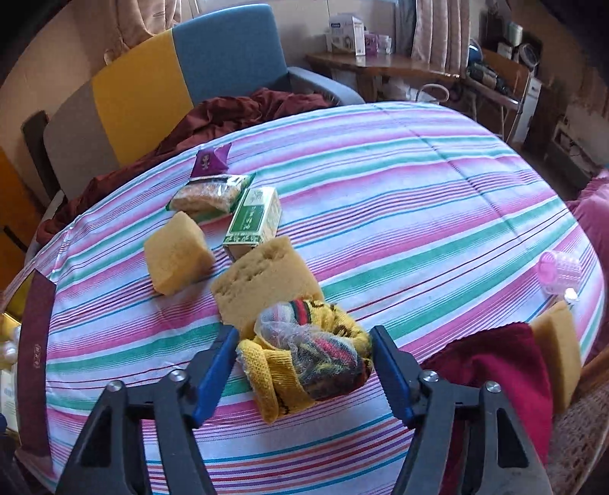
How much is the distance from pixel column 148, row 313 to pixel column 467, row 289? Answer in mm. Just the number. 281
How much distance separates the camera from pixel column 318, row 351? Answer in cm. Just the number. 9.6
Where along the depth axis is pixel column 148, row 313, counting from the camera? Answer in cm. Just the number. 18.0
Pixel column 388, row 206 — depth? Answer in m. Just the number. 0.215
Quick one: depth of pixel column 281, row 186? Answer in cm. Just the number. 25.0
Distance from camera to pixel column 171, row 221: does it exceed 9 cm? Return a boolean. true
